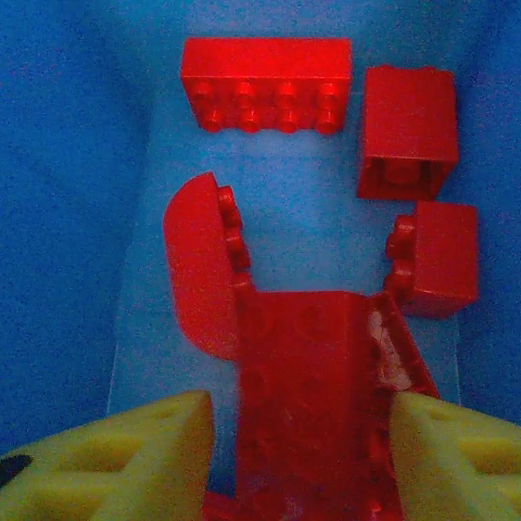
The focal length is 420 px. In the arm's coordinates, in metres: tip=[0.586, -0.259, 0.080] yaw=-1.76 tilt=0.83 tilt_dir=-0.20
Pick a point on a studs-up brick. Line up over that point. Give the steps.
Studs-up brick: pixel (246, 84)
Spot straight below the gripper: (299, 415)
Error right in the picture: about -0.020 m
Error up in the picture: about 0.116 m
Picture right, in the arm's axes = (cos(yaw), sin(yaw)) = (cos(-1.76), sin(-1.76)) = (-0.188, -0.982)
Picture up, in the arm's axes = (-sin(yaw), cos(yaw)) = (0.982, -0.188)
Move = error right * picture right + error up * picture up = -0.020 * (-0.188, -0.982) + 0.116 * (0.982, -0.188) = (0.118, -0.002) m
Goal = tip + move = (0.586, -0.259) + (0.118, -0.002) = (0.704, -0.261) m
Length of the move = sqrt(0.118^2 + (-0.002)^2) = 0.118 m
Lined up already (within 0.02 m)? 0.118 >= 0.02, so no
